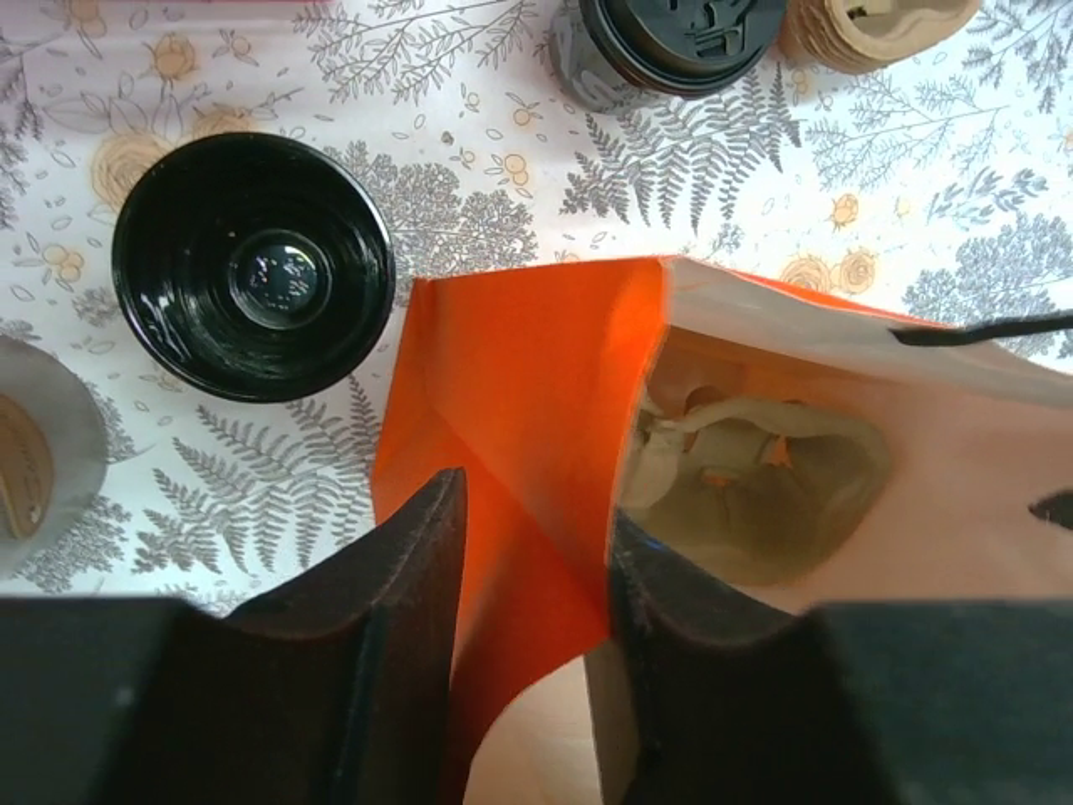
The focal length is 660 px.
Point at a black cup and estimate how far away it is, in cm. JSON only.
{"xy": [255, 260], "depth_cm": 30.0}
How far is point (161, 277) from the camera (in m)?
0.238
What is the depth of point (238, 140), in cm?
21.0
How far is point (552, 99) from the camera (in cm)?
34.4
